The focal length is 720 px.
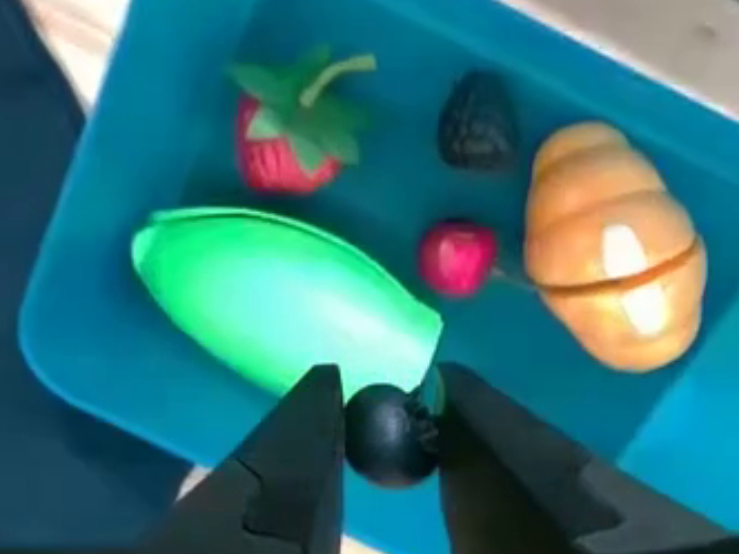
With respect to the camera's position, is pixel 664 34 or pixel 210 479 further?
pixel 664 34

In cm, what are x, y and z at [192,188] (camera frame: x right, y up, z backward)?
(-5.6, 2.8, -22.4)

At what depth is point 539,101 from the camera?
20.9 cm

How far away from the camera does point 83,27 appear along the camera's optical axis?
0.212 m

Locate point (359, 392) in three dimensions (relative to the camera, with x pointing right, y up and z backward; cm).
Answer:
(-0.2, -1.7, -10.3)

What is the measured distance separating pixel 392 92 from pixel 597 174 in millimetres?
63

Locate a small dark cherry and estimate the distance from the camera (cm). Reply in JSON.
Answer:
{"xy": [386, 434], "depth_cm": 9.8}

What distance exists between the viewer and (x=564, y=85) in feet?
0.678

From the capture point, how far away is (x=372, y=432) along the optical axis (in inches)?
3.88

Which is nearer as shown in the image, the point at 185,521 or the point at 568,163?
the point at 185,521

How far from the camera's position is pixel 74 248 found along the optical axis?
18.3 cm

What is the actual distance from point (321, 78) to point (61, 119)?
0.084 meters

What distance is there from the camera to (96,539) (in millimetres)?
230

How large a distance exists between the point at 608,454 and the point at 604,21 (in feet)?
0.446

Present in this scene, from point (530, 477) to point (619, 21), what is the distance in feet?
0.553

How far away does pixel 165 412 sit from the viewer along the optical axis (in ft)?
0.620

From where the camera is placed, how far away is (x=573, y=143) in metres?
0.197

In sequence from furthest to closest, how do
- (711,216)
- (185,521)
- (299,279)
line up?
(711,216) > (299,279) > (185,521)
